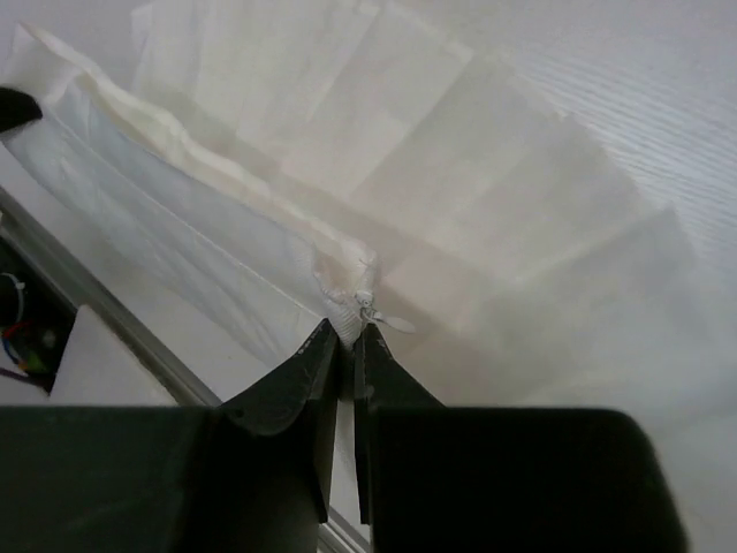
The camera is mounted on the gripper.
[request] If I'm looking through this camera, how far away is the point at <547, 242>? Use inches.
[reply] About 9.8 inches from the camera.
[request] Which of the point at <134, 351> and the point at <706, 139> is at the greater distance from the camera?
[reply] Looks like the point at <134, 351>.
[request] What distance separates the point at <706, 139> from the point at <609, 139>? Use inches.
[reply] About 1.6 inches.
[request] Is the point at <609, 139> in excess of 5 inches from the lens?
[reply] yep
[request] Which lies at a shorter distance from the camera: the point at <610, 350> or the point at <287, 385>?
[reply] That would be the point at <287, 385>.
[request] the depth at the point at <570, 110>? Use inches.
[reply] 9.5 inches.
